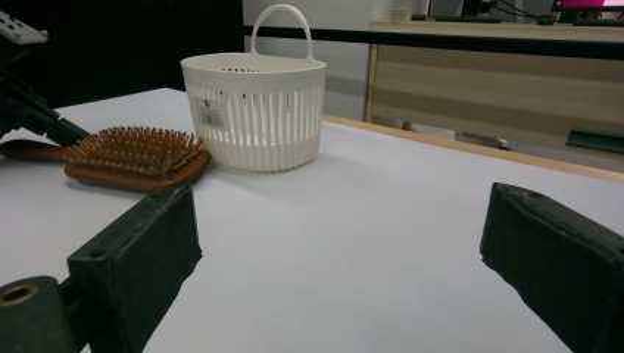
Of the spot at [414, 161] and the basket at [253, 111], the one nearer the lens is the basket at [253, 111].
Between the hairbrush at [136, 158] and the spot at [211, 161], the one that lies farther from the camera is the spot at [211, 161].
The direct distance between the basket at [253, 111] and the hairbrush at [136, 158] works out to 11.2 centimeters.
